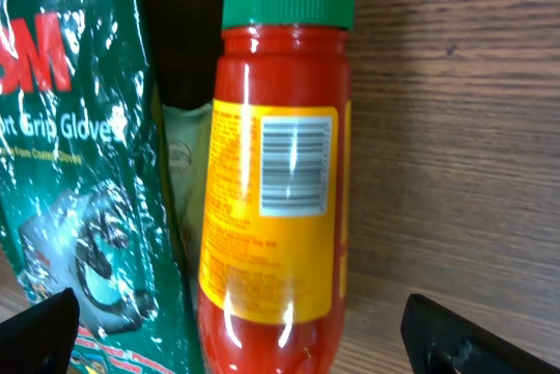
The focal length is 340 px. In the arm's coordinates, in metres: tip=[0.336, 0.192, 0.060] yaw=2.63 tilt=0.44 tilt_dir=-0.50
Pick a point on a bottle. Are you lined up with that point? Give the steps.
Bottle: pixel (275, 232)
Spot straight below the gripper: (263, 273)
Error right in the picture ≈ 0.002 m
Error up in the picture ≈ 0.014 m
Picture right, in the arm's axes = (cos(yaw), sin(yaw)) = (cos(2.63), sin(2.63)) = (-0.872, 0.490)
Picture up, in the arm's axes = (-sin(yaw), cos(yaw)) = (-0.490, -0.872)
Move = error right × picture right + error up × picture up = 0.002 × (-0.872, 0.490) + 0.014 × (-0.490, -0.872) = (-0.009, -0.011) m
Target = tip + move = (0.336, 0.192) + (-0.009, -0.011) = (0.327, 0.181) m
Length of the move = √((-0.009)² + (-0.011)²) = 0.014 m
Lined up (within 0.02 m)? 0.014 < 0.02, so yes
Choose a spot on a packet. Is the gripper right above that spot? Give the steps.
Packet: pixel (49, 56)
Spot straight below the gripper: (263, 273)
Error right in the picture ≈ -0.101 m
Error up in the picture ≈ 0.061 m
Picture right, in the arm's axes = (cos(yaw), sin(yaw)) = (cos(2.63), sin(2.63)) = (-0.872, 0.490)
Picture up, in the arm's axes = (-sin(yaw), cos(yaw)) = (-0.490, -0.872)
Move = error right × picture right + error up × picture up = -0.101 × (-0.872, 0.490) + 0.061 × (-0.490, -0.872) = (0.058, -0.103) m
Target = tip + move = (0.336, 0.192) + (0.058, -0.103) = (0.394, 0.089) m
Length of the move = √(0.058² + (-0.103)²) = 0.118 m
Lined up (within 0.02 m)? 0.118 ≥ 0.02, so no
